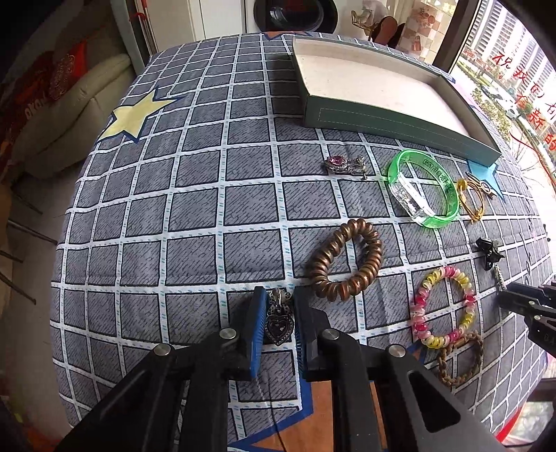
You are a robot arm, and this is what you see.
Seen from the camera, the dark heart pendant @ (279, 322) lies at a depth of 12.0 cm.
The camera depth at the green tray @ (382, 118) is 16.2 cm.
The distance from the camera to the surface at (432, 127) is 15.7 cm.
